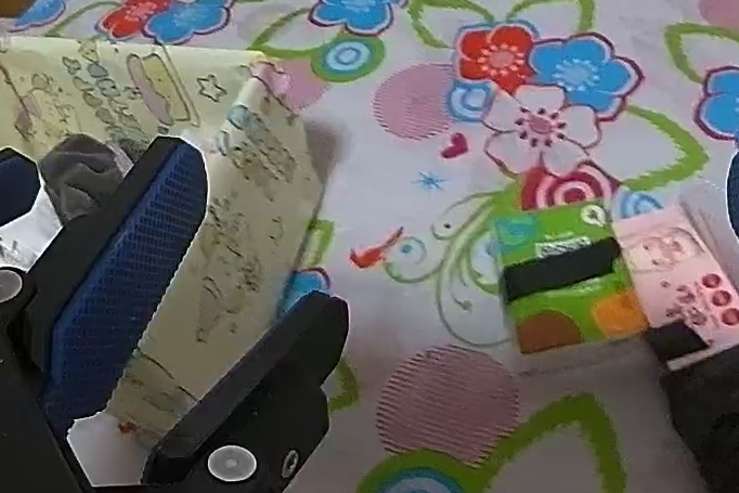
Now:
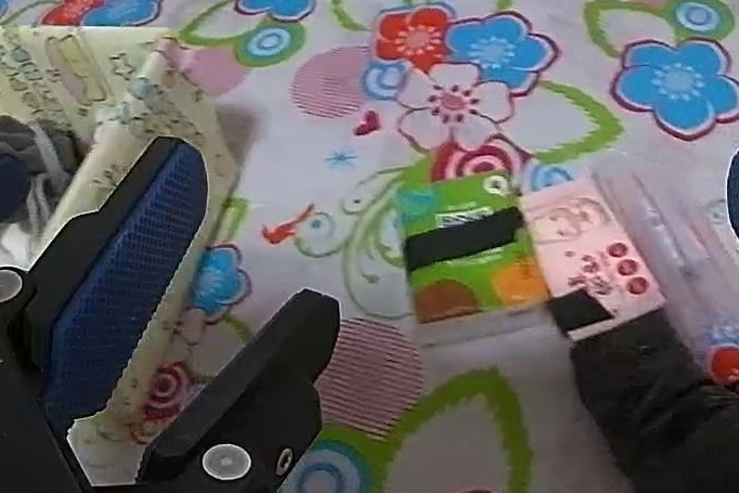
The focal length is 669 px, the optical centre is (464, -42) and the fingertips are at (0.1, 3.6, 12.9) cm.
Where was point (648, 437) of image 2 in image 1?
out of view
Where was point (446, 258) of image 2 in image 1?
[546, 288]
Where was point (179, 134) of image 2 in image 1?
[274, 161]
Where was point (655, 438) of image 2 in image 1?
out of view
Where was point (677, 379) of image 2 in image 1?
out of view
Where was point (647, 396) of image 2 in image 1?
out of view
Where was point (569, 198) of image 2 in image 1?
[661, 227]
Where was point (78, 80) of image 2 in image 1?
[160, 99]
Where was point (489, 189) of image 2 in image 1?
[586, 218]
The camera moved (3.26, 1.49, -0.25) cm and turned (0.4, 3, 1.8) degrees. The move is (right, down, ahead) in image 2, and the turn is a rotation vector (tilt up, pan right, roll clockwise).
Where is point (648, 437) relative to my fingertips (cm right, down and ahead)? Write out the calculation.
Match in image 1: out of view, so can't triangulate
Estimated depth ≈ 17.8 cm
Right of the camera ≈ 6.3 cm
Down from the camera ≈ 16.3 cm
Offset = (right, down, depth) - fingertips = (6.3, 16.3, 17.8) - (0.1, 3.6, 12.9) = (6.2, 12.7, 4.9) cm
Between the fingers? no
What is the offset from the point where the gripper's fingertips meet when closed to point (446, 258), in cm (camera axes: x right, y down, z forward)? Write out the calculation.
Match in image 1: (546, 288)
Lens distortion: too large to triangulate
Estimated depth ≈ 25.6 cm
Right of the camera ≈ -0.7 cm
Down from the camera ≈ 12.3 cm
Offset = (right, down, depth) - fingertips = (-0.7, 12.3, 25.6) - (0.1, 3.6, 12.9) = (-0.8, 8.7, 12.7) cm
Between the fingers? no
